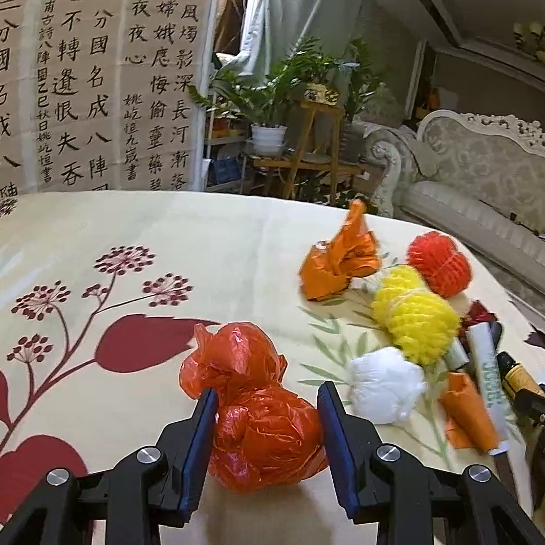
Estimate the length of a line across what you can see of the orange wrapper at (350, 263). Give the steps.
True span ≈ 4.4 cm
Edge pixels: (325, 242), (364, 276)
Span in pixels = √((364 − 325)² + (276 − 242)²) = 52 px
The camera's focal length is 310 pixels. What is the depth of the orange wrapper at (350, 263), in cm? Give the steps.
Distance = focal length × true span / span in pixels = 310 × 4.4 / 52 = 26.2 cm
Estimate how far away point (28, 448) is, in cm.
12.2
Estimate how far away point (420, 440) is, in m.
0.162
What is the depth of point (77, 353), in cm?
17.8
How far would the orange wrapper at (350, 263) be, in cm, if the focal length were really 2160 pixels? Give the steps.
Distance = focal length × true span / span in pixels = 2160 × 4.4 / 52 = 182.8 cm
